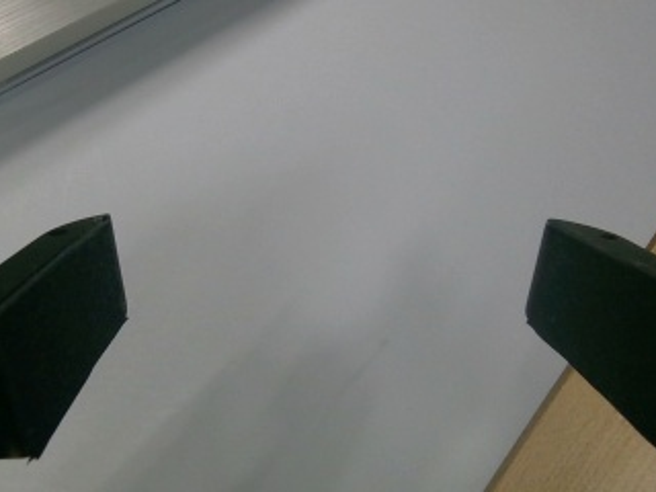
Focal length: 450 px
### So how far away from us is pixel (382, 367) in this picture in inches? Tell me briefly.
Somewhere near 5.5 inches.

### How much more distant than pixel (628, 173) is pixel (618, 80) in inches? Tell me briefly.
Pixel (618, 80) is farther by 1.2 inches.

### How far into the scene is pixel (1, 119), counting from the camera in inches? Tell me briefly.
Roughly 7.4 inches.

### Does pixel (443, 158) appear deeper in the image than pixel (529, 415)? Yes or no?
Yes

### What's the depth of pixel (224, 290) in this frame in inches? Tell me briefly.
Roughly 5.9 inches.

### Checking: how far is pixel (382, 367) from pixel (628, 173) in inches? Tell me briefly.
The distance is about 5.2 inches.

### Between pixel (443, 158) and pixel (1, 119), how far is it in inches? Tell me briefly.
It comes to 7.6 inches.

